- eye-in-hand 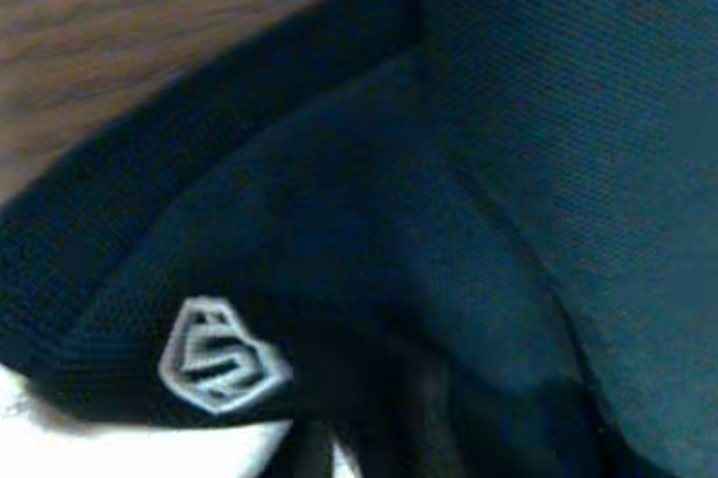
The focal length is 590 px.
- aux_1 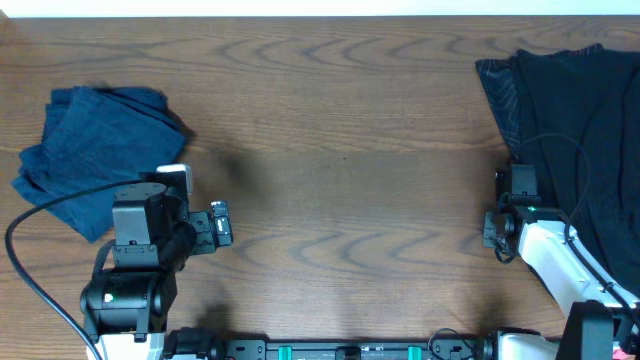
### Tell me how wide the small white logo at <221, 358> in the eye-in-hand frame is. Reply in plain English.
I'd put it at 19 mm.

